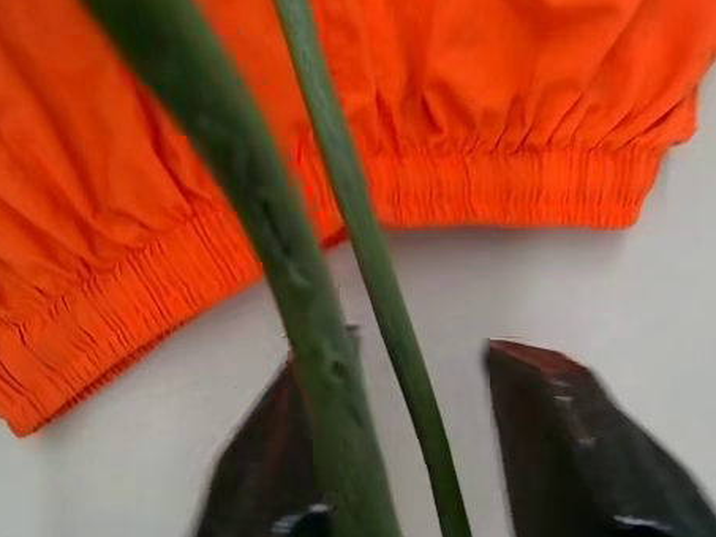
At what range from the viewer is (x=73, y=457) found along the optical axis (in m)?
0.19

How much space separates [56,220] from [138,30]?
0.13 m

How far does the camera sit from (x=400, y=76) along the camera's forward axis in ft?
0.54

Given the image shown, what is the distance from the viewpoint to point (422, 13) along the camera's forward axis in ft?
0.53

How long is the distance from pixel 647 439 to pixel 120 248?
5.91 inches

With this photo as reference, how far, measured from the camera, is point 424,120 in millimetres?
169

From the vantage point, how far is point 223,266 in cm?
17.6

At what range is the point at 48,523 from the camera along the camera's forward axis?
0.19 m

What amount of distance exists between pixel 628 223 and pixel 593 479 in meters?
0.12

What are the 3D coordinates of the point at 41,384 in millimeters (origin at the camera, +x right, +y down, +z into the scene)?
(-90, 33, 178)

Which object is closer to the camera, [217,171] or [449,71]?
[217,171]

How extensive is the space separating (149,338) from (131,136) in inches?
2.20

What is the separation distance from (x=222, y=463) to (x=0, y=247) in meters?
0.13

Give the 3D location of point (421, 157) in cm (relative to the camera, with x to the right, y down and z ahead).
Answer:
(1.7, -3.0, 17.0)

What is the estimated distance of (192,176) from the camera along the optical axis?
0.578ft

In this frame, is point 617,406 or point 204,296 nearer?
point 617,406

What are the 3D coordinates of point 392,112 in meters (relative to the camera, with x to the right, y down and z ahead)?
(0.009, -0.041, 0.166)

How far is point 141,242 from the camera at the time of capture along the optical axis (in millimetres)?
178

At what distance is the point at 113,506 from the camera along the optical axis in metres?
0.20

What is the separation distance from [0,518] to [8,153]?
0.11 metres

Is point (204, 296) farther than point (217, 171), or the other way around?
point (204, 296)
